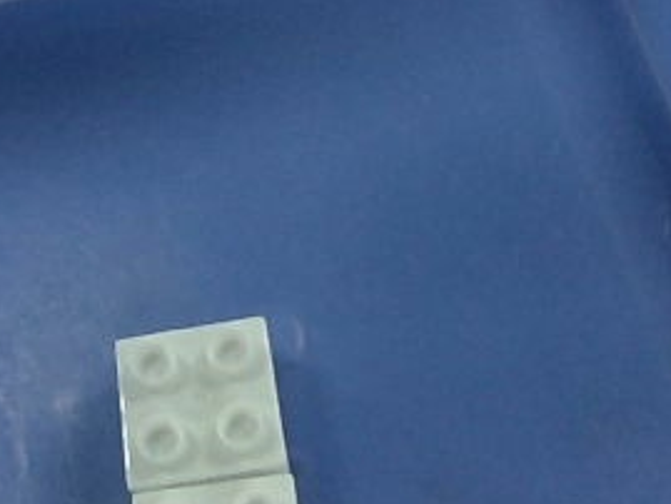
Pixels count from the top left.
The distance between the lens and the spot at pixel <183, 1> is 30 centimetres.
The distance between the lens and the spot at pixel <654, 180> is 27 centimetres.
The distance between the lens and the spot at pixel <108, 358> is 26 centimetres.
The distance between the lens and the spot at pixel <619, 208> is 27 centimetres.
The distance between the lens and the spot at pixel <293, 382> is 25 centimetres.
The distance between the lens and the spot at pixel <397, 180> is 28 centimetres.
